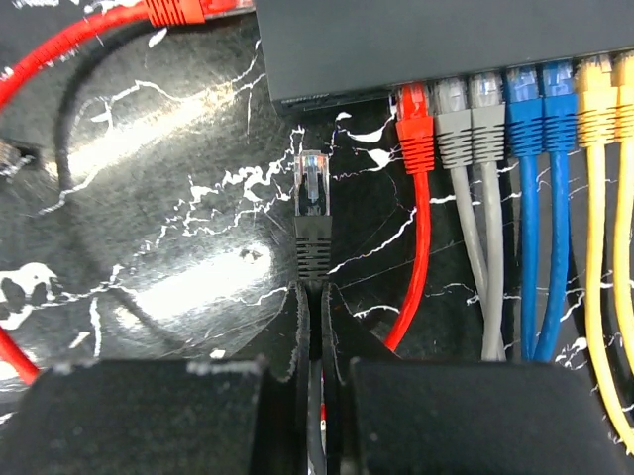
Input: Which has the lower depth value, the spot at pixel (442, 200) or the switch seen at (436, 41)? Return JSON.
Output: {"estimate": "switch seen at (436, 41)"}
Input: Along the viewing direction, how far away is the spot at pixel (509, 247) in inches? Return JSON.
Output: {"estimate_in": 7.0}
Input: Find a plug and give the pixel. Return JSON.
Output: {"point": [312, 189]}
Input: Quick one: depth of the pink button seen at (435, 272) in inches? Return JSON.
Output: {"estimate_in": null}
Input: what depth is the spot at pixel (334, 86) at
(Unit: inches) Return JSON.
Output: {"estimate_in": 5.7}
